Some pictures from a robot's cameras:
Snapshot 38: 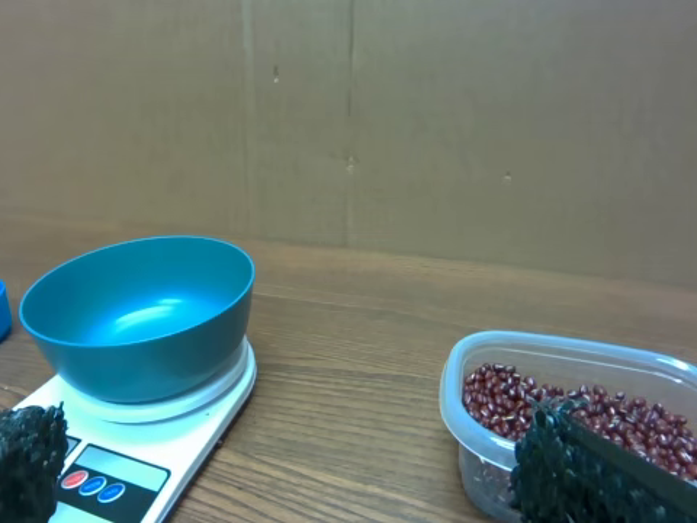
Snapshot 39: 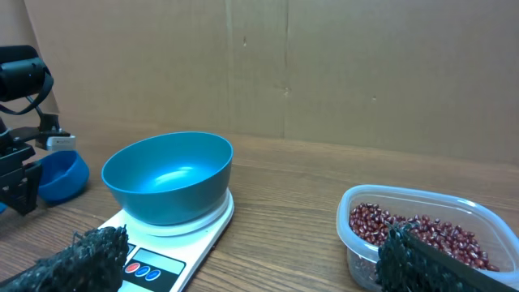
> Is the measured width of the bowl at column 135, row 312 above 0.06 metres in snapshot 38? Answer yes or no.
Yes.
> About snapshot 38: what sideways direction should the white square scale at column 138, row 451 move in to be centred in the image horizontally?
Right.
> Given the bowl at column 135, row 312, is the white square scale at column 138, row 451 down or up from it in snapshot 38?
Down.
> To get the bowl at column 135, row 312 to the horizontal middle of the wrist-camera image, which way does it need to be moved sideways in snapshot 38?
Right.
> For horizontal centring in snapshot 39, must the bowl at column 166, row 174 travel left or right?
Right.
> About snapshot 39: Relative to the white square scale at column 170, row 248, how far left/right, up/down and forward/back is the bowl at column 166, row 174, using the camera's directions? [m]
0.042 metres left, 0.075 metres up and 0.109 metres forward.
